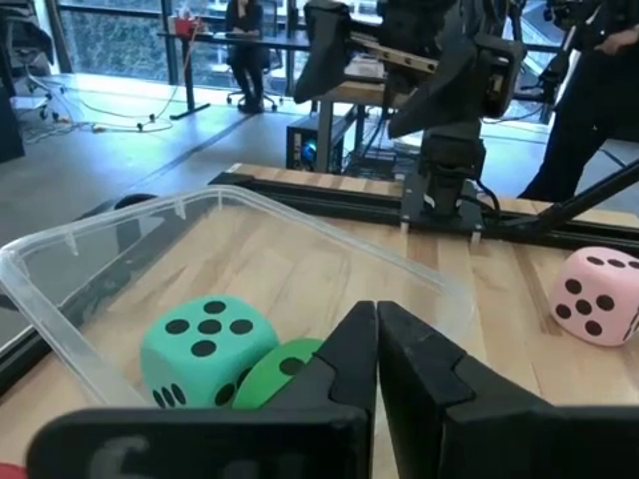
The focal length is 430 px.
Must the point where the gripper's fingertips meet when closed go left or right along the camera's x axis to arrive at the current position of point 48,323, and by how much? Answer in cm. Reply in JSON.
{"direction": "left", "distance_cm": 14.9}

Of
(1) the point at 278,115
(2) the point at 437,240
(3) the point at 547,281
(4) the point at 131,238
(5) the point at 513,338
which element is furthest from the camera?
(1) the point at 278,115

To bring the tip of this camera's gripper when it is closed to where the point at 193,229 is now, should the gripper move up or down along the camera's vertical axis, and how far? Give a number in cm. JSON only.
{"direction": "up", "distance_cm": 2.9}

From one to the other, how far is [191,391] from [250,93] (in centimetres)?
444.6

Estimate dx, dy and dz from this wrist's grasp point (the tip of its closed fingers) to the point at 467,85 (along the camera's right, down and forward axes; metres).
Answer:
(0.090, -0.130, 0.193)

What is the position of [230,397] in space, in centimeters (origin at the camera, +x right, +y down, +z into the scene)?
(-6.1, 10.9, 29.9)

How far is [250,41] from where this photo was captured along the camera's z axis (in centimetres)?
393.2

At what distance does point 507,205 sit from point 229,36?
392.1cm

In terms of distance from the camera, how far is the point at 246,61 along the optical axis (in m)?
4.25

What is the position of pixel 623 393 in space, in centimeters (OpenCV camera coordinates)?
(28.2, 14.3, 38.1)

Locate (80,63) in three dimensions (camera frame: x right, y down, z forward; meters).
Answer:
(-2.707, -2.002, 5.008)

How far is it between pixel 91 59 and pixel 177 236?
557.3 centimetres

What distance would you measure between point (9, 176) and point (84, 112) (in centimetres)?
148.6

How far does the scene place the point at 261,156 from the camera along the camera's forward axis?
11.357 ft

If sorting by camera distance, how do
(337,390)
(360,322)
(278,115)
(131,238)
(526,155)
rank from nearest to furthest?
(337,390)
(360,322)
(131,238)
(526,155)
(278,115)

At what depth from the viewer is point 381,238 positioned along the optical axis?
633 mm

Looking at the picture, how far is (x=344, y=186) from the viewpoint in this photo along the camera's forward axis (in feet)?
2.62

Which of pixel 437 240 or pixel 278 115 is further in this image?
pixel 278 115

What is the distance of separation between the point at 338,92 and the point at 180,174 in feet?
5.22

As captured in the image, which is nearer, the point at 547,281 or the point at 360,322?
the point at 360,322

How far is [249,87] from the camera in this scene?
437.4cm

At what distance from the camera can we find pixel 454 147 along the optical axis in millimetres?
604

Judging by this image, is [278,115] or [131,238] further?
[278,115]

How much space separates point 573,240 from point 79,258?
2.052 feet

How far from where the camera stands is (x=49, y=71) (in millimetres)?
4834

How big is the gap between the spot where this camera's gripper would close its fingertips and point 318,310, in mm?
370

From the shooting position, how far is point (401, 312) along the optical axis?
0.10 meters
